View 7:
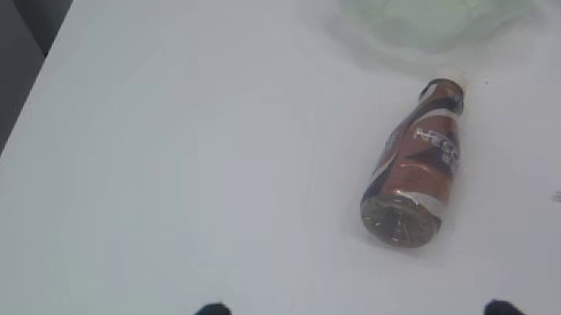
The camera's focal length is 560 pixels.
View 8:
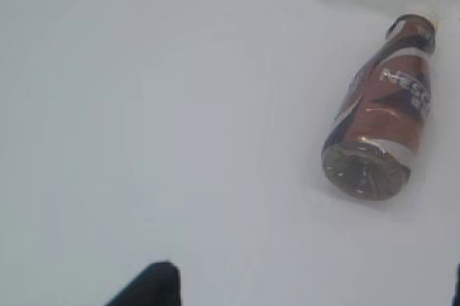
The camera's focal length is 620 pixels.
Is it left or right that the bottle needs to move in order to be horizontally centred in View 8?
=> Left.
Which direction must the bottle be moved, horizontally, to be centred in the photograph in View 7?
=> Left.
